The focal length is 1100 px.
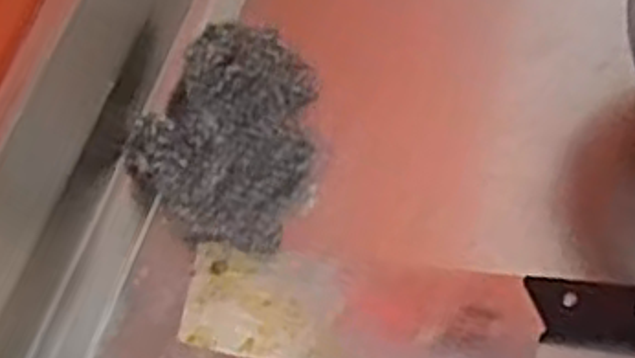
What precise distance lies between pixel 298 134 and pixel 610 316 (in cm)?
20.3

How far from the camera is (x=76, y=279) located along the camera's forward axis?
2.074 ft

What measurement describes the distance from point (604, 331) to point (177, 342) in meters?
0.236

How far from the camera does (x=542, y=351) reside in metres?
0.602

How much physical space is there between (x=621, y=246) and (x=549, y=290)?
0.275 ft

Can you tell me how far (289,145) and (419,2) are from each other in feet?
1.835

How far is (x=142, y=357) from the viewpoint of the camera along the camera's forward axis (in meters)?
0.617

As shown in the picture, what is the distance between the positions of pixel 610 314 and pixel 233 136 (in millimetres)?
234

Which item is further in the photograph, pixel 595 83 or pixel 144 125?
pixel 595 83

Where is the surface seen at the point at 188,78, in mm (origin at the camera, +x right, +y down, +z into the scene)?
(-76, -59, 648)

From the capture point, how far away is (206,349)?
2.021 feet

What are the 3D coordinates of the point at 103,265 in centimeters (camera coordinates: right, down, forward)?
(-12.2, 4.9, 63.6)

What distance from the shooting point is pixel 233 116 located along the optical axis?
25.16 inches

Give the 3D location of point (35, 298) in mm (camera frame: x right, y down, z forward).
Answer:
(-156, 66, 620)

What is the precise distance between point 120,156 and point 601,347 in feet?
0.969

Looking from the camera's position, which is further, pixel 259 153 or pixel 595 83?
pixel 595 83

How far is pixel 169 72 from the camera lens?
654 millimetres

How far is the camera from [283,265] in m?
0.634

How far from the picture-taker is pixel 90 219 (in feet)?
2.105

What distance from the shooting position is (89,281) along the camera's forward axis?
633 millimetres

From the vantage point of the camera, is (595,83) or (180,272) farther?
(595,83)
